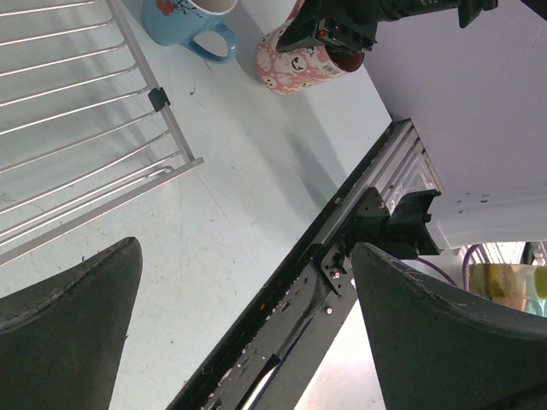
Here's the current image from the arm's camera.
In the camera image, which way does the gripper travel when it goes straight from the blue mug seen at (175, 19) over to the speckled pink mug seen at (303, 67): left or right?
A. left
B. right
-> B.
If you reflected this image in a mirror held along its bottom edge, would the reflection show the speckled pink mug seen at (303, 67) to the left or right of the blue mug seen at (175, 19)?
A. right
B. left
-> A.
